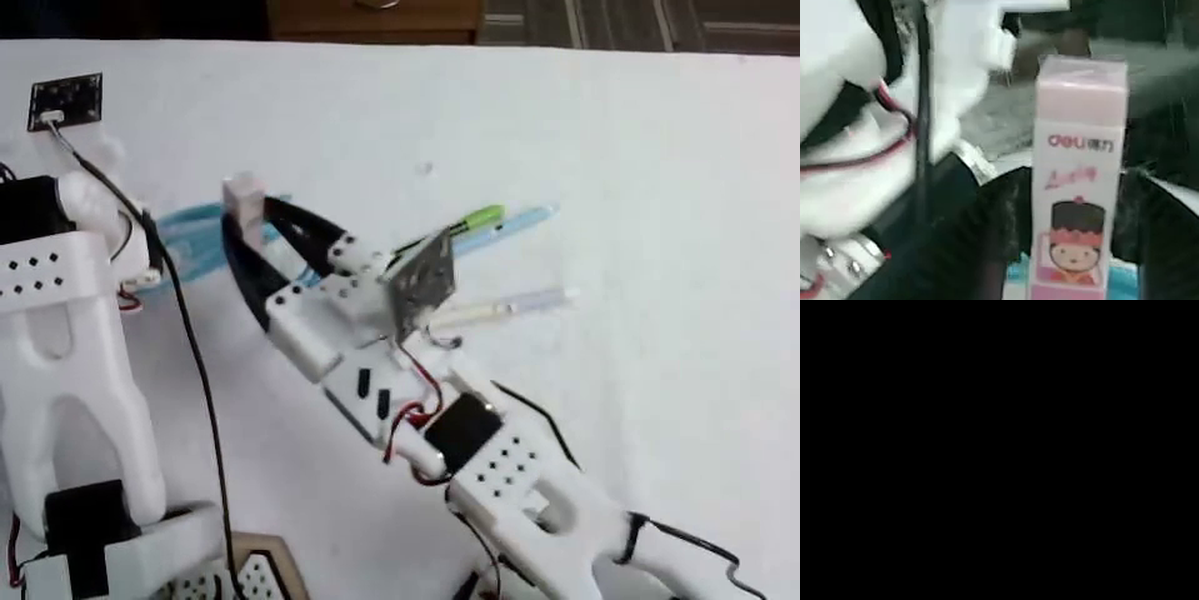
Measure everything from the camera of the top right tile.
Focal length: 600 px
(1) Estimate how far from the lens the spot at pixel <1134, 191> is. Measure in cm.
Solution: 12.3 centimeters, roughly.
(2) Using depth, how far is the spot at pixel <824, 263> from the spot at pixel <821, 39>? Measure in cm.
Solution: approx 6.4 centimeters
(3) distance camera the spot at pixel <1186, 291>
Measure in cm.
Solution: Looks like 9.3 centimeters.
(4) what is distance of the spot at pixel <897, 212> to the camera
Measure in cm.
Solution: Estimated at 16.0 centimeters.
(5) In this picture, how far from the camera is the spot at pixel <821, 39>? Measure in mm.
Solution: It's about 139 millimeters away.
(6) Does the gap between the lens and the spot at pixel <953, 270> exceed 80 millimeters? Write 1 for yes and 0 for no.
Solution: 1
